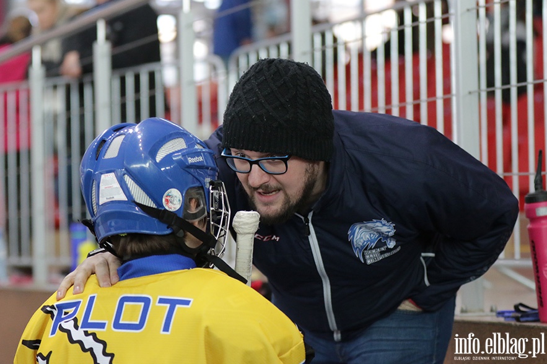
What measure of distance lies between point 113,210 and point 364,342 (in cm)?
157

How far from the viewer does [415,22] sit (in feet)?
21.5

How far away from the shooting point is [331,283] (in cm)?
494

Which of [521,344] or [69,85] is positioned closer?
[521,344]

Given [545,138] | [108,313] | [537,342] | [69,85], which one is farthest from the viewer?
[69,85]

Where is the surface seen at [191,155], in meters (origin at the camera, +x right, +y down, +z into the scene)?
(-0.22, -0.07, 3.93)

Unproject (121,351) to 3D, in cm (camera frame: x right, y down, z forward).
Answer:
(-37, 41, 354)

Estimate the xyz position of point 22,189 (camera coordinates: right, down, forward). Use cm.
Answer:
(-192, 6, 1114)

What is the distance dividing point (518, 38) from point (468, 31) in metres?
0.74

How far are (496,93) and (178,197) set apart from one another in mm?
2748

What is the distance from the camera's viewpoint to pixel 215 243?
396cm

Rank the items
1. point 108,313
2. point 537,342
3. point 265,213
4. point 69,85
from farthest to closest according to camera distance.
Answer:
point 69,85 > point 537,342 > point 265,213 > point 108,313

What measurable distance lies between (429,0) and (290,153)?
302 cm

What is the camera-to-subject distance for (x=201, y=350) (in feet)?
11.2

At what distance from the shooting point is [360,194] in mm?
4772

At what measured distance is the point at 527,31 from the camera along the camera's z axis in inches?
250

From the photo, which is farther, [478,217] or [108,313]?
[478,217]

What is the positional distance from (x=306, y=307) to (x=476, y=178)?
86 cm

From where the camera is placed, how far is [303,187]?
15.1 feet

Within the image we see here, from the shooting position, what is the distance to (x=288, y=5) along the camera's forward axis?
14.1 meters

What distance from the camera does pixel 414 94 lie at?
7244 mm

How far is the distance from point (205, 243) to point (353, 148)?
43.2 inches

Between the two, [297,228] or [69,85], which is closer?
[297,228]
